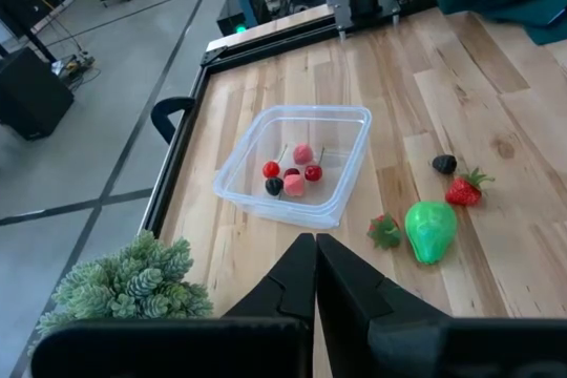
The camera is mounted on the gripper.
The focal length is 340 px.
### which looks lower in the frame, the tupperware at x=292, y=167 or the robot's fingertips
the robot's fingertips

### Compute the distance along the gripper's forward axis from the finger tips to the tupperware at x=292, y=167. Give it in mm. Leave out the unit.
391

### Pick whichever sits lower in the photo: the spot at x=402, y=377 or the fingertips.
the spot at x=402, y=377

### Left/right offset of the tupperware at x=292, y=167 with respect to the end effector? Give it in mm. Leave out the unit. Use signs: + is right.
-7

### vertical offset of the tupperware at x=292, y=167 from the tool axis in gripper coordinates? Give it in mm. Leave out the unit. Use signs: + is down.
82

